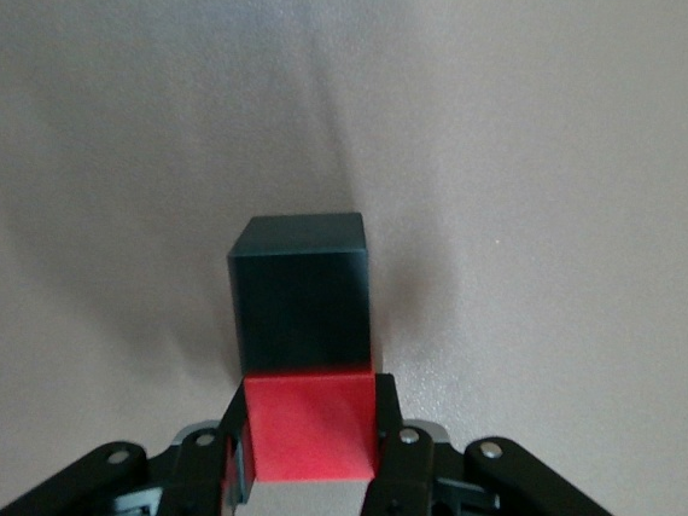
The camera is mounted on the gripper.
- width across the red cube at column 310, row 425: 3.3 centimetres
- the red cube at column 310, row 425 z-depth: 12.1 centimetres
